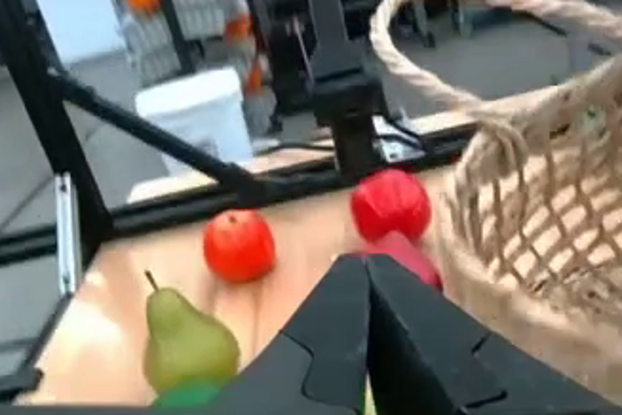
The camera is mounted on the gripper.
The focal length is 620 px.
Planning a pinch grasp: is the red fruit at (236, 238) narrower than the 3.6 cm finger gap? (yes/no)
no
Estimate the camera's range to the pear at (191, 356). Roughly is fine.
Approximately 46 cm.
